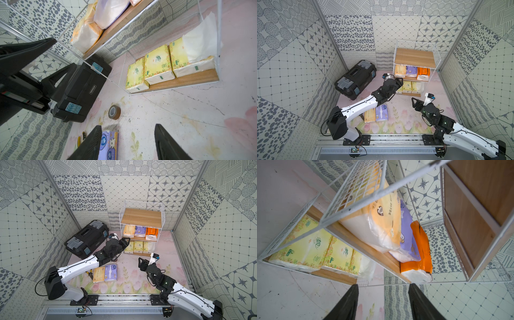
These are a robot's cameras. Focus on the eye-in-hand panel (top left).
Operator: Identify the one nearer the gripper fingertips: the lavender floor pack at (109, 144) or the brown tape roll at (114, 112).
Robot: the lavender floor pack
